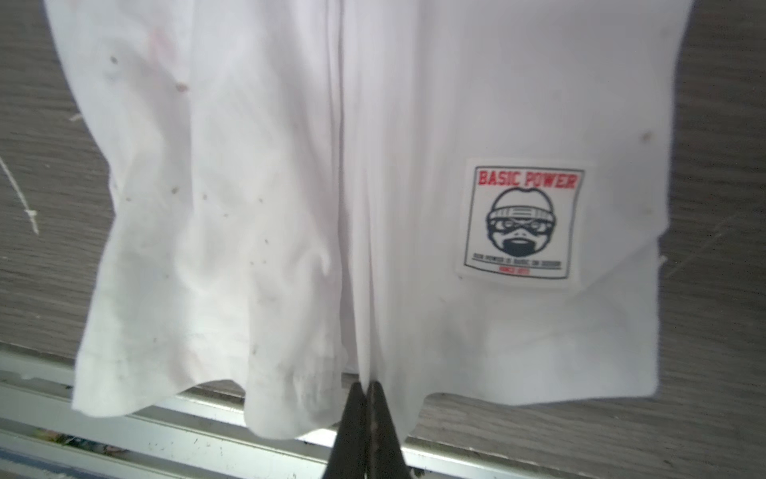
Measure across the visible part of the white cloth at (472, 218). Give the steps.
Real size ≈ 19.9 cm
Edges: (115, 218), (667, 218)
Size in pixels = 667 - 115 = 552 px
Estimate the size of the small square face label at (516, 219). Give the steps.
Real size ≈ 3.9 cm
Edges: (463, 212), (574, 227)
Size in pixels = √((574 - 463)² + (227 - 212)²) = 112 px
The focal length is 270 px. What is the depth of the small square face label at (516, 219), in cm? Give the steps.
Distance from the camera = focal length × real size / size in pixels = 270 × 3.9 / 112 = 9.4 cm
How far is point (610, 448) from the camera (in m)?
0.12
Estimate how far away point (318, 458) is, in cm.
13.4
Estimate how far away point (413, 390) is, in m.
0.11
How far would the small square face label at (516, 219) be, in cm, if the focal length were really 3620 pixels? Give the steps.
Distance from the camera = focal length × real size / size in pixels = 3620 × 3.9 / 112 = 126.1 cm
